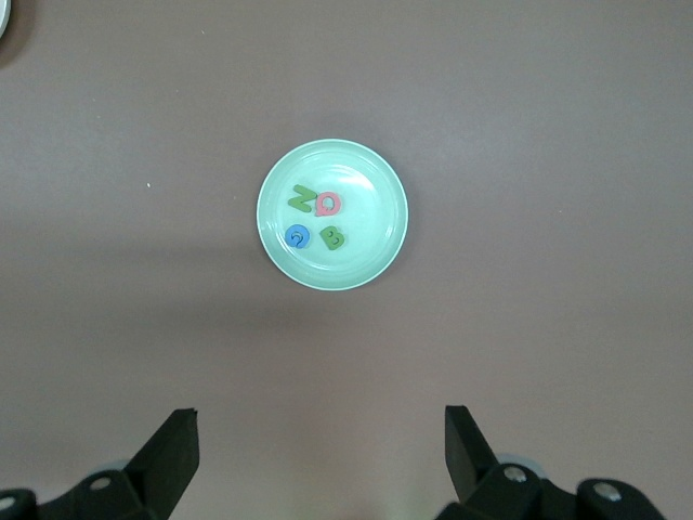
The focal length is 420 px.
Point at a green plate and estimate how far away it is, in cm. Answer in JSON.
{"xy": [332, 213], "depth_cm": 56.3}
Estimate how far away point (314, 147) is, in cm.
53.8
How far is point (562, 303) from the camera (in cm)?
58.3
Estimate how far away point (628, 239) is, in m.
0.56
